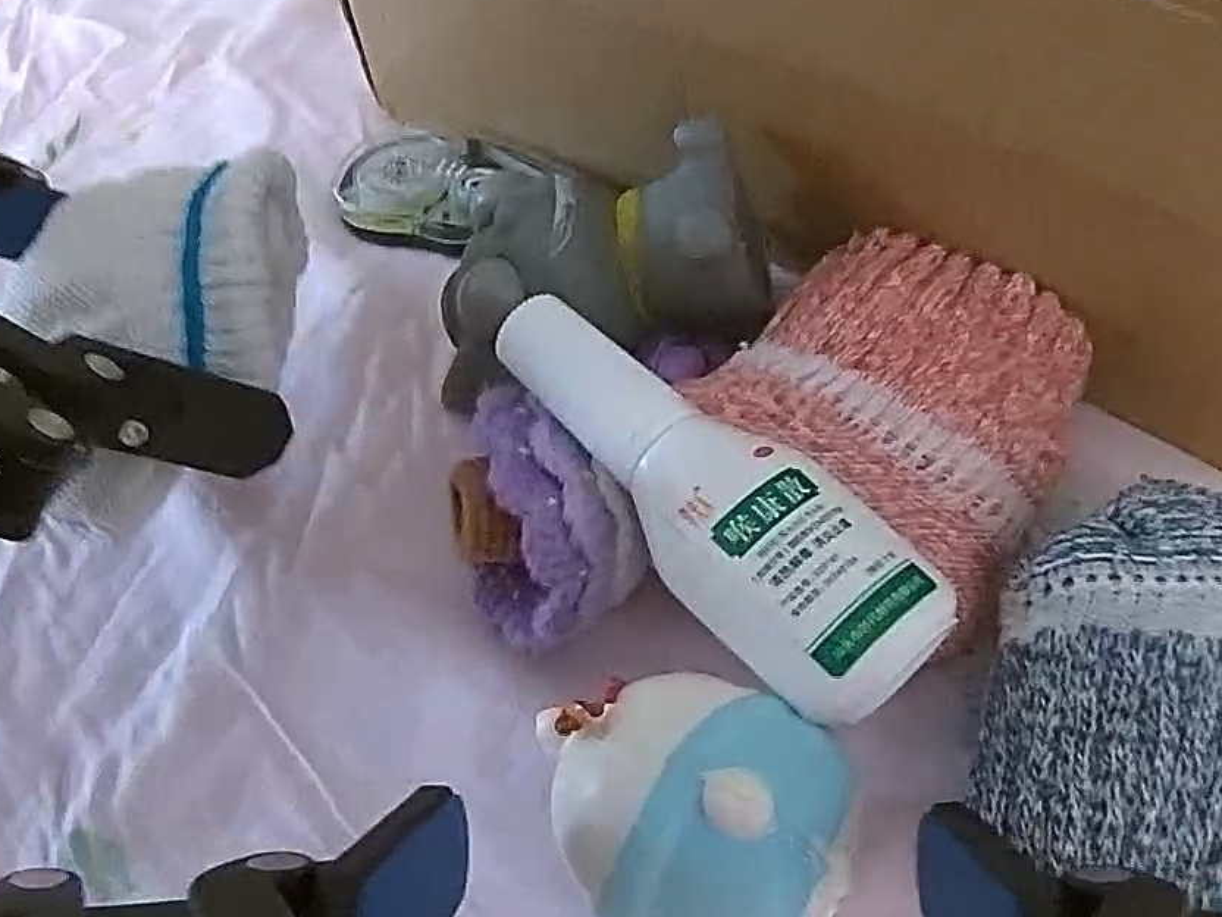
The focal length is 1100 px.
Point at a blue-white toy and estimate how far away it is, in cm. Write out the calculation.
Position in the image: (718, 835)
Opposite edges: (559, 846), (852, 801)
Apparent span = sqrt((852 - 559)^2 + (846 - 801)^2) = 296 px
Real span ≈ 4.3 cm
Distance from the camera = focal length * real span / apparent span = 1100 * 4.3 / 296 = 16.0 cm
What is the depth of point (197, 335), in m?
0.190
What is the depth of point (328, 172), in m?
0.289
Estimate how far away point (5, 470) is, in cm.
13.3
